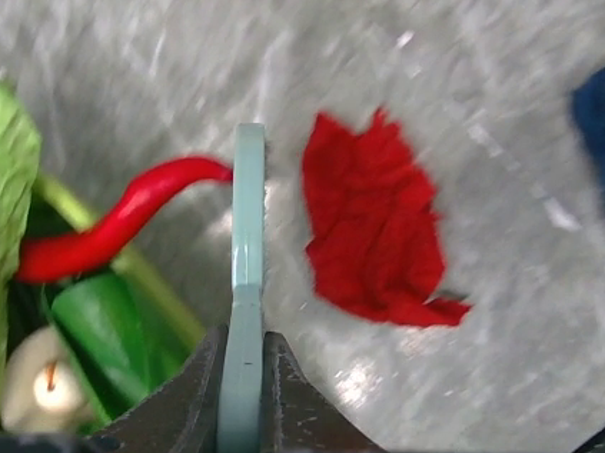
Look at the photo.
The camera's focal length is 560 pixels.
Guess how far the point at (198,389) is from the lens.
9.4 centimetres
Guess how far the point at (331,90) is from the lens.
34.7 centimetres
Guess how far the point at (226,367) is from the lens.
10.5 centimetres
